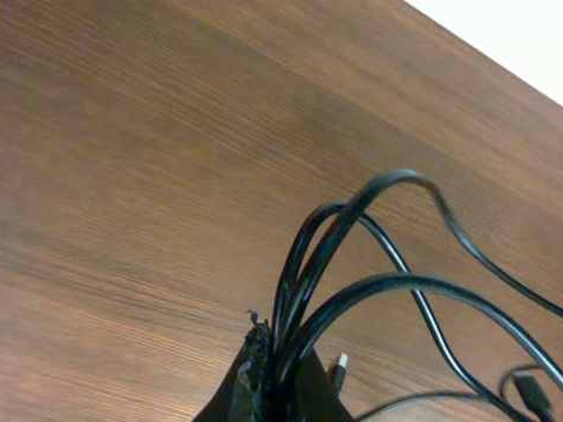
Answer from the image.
Prompt: What distance is there between pixel (272, 95) and pixel (52, 351)? I need it in centimetres. No need to be exact.
Response: 29cm

Prompt: camera to pixel (52, 351) distance pls
I need it in centimetres. No need to be exact.
Response: 30cm

Prompt: Which is nearer in depth, pixel (272, 95) or pixel (41, 278)?
Response: pixel (41, 278)

Prompt: Depth to pixel (344, 24), please. I need it in centimetres. No need to be exact.
Response: 41cm

Prompt: How far do you reckon pixel (472, 18) is from pixel (554, 324)? I need it in centimetres. No need to be exact.
Response: 38cm

